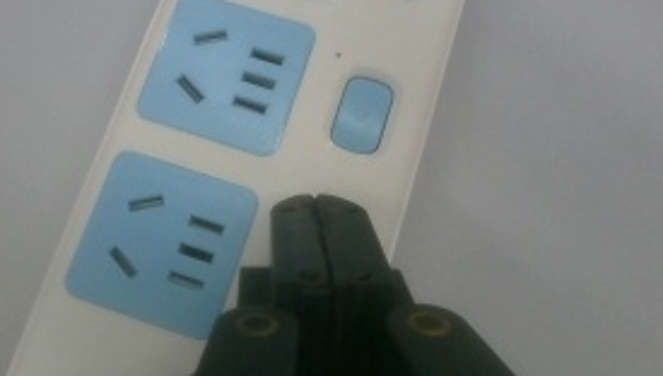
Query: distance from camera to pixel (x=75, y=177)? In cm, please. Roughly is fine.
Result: 14 cm
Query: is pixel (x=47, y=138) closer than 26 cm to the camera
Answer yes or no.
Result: yes
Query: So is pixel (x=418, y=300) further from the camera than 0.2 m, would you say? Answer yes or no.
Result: no
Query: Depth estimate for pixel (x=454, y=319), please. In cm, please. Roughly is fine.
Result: 8 cm
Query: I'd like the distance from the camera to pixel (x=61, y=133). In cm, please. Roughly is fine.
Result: 14 cm
